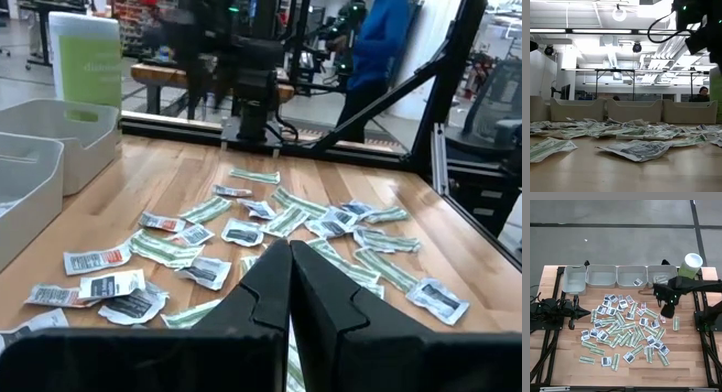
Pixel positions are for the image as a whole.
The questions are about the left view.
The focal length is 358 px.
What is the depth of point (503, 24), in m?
2.857
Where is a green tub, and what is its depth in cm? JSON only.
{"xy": [88, 60], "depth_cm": 57.9}
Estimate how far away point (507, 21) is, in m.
2.844
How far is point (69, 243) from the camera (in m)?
0.380
